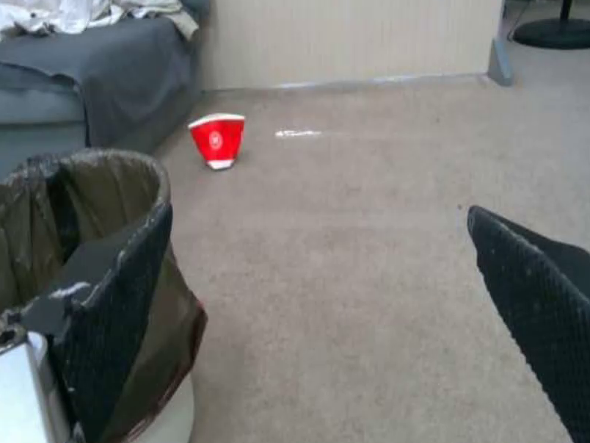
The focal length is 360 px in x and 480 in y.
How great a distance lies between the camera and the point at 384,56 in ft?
4.735

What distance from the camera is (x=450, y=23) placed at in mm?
1381

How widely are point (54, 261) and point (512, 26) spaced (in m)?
2.340

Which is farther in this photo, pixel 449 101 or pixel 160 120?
pixel 449 101

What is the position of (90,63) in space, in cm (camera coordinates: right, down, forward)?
(-46.1, -26.7, 78.7)

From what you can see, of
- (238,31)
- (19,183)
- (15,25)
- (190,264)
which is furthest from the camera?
(238,31)

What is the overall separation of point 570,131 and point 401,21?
645 millimetres

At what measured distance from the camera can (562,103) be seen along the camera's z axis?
116.5cm

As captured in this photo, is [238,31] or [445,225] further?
[238,31]

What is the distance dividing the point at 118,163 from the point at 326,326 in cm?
34.6

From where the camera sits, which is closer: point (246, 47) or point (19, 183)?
point (19, 183)

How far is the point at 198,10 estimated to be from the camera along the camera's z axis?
1.354 m

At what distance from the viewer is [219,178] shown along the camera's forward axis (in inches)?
37.96

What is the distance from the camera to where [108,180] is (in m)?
0.429

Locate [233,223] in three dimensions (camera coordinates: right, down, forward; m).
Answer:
(-0.138, 0.004, 0.803)

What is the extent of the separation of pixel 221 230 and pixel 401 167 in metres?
0.475

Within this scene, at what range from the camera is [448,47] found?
1413 millimetres

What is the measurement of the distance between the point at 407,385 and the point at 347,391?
0.262ft

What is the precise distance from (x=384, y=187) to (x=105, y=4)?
3.108ft

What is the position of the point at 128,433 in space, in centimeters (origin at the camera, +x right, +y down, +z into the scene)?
(-16.0, 15.2, 33.9)

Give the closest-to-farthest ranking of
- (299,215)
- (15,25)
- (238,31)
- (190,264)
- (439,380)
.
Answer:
(439,380), (190,264), (299,215), (15,25), (238,31)

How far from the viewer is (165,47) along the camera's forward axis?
109.2cm

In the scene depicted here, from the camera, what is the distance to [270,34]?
1443mm
